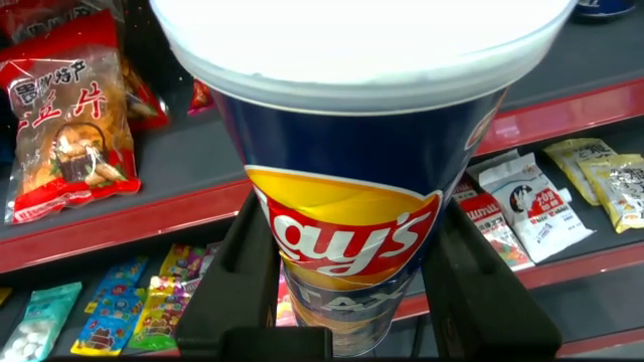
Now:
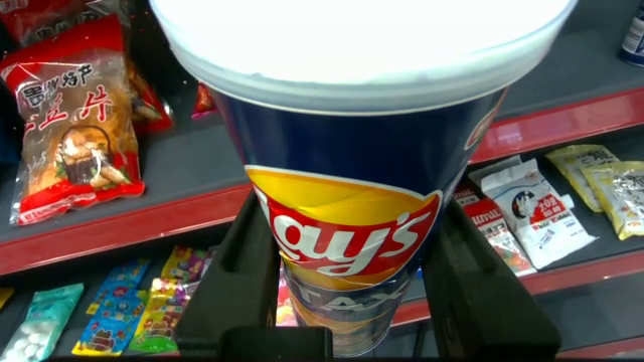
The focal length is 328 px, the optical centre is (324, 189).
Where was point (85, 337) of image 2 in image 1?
[83, 335]
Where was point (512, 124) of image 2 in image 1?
[510, 117]
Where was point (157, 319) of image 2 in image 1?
[156, 317]
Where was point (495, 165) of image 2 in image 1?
[493, 159]
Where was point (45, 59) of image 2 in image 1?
[38, 56]
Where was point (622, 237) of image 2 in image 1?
[619, 230]
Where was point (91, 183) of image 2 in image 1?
[86, 181]
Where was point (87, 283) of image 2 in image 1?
[85, 281]
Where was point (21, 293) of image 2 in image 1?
[19, 292]
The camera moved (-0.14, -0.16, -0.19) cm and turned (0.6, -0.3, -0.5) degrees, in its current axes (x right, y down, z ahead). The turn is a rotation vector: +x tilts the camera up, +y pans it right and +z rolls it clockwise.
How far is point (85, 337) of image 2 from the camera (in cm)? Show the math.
Same point in image 1: (83, 335)
Lens distortion: small
With the camera's turn undone = (83, 335) rotated by (-0.6, 0.3, 0.5) degrees = (83, 336)
Disparity in x = 83 − 85 = -2 px, too small to triangulate
Depth ≈ 70.4 cm
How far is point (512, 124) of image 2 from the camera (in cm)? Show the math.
Same point in image 1: (510, 117)
Lens distortion: small
With the camera's turn undone = (510, 117) rotated by (-0.6, 0.3, 0.5) degrees = (512, 122)
Disparity in y = 122 − 124 = -2 px, too small to triangulate
Depth ≈ 34.2 cm
